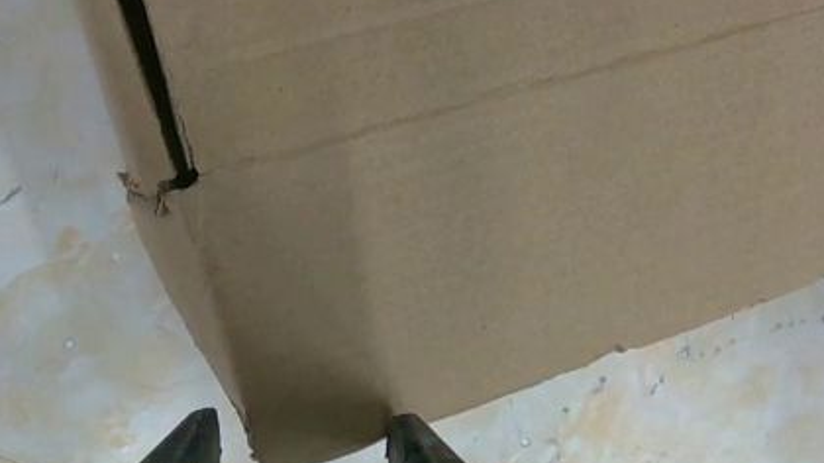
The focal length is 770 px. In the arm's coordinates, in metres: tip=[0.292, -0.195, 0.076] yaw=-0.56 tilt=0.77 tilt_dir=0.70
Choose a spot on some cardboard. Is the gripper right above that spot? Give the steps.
Cardboard: at (522, 120)
Going straight down, the gripper lands at: (312, 434)
Gap right in the image ≈ 0.039 m
Gap up in the image ≈ 0.060 m
Image right, in the arm's axes = (cos(yaw), sin(yaw)) = (cos(-0.56), sin(-0.56)) = (0.847, -0.531)
Image up, in the arm's axes = (-sin(yaw), cos(yaw)) = (0.531, 0.847)
Move = gap right * image right + gap up * image up = 0.039 * (0.847, -0.531) + 0.060 * (0.531, 0.847) = (0.065, 0.030) m
Target = tip + move = (0.292, -0.195) + (0.065, 0.030) = (0.357, -0.165) m
Distance to move = sqrt(0.065^2 + 0.030^2) = 0.072 m
Lined up (within 0.02 m)? 0.072 >= 0.02, so no
